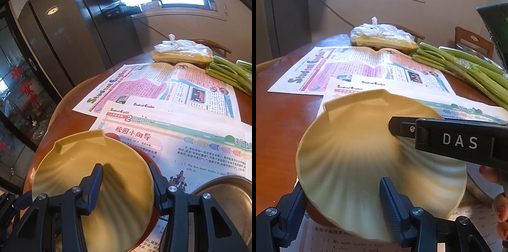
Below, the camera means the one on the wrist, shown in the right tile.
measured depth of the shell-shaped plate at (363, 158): 14 cm.
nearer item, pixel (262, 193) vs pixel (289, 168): Pixel (262, 193).
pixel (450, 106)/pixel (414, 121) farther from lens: Pixel (450, 106).
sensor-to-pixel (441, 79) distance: 38 cm.
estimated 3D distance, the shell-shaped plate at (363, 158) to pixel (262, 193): 11 cm.
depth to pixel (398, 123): 15 cm.
